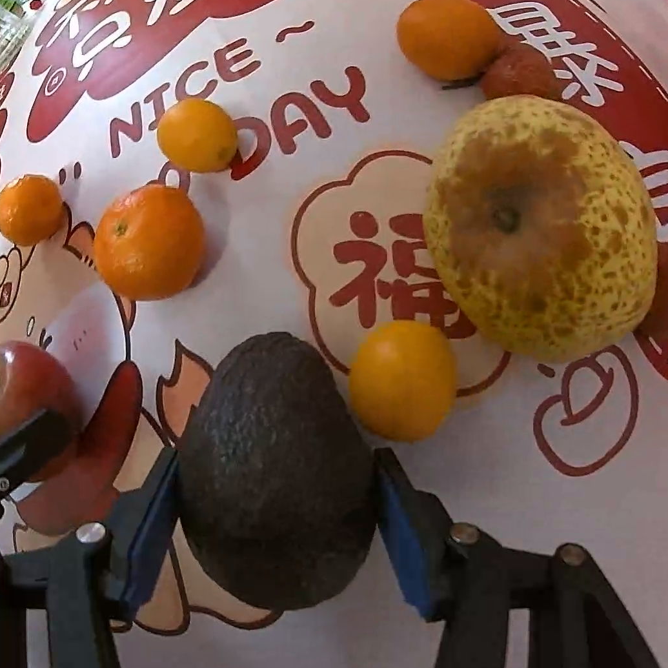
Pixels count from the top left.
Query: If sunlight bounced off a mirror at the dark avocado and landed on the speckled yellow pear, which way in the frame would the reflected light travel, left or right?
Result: right
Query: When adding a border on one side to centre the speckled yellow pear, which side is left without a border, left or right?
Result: left
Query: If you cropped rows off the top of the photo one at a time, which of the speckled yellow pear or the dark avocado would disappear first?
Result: the speckled yellow pear
